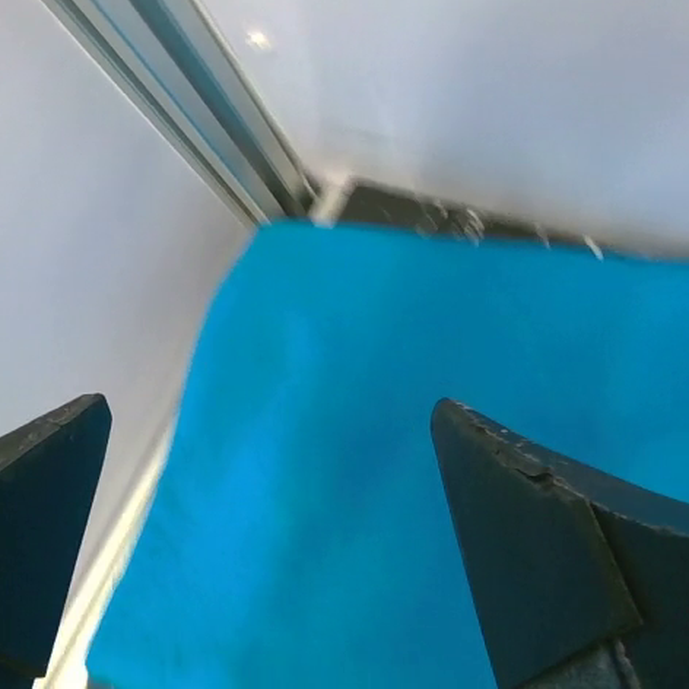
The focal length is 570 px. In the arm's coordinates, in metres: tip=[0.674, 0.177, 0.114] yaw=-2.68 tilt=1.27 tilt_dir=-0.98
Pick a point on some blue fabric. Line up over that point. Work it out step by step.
Blue fabric: at (295, 565)
Spot straight below the gripper: (351, 469)
Error right in the picture ≈ -0.025 m
Error up in the picture ≈ -0.036 m
Picture right, in the arm's axes = (cos(yaw), sin(yaw)) = (cos(-2.68), sin(-2.68)) = (-0.895, -0.445)
Picture up, in the arm's axes = (-sin(yaw), cos(yaw)) = (0.445, -0.895)
Move = error right · picture right + error up · picture up = -0.025 · (-0.895, -0.445) + (-0.036) · (0.445, -0.895) = (0.006, 0.043) m
Goal = tip + move = (0.674, 0.177) + (0.006, 0.043) = (0.680, 0.220) m
Length of the move = √(0.006² + 0.043²) = 0.043 m
Lined up already (within 0.02 m)? 0.043 ≥ 0.02, so no
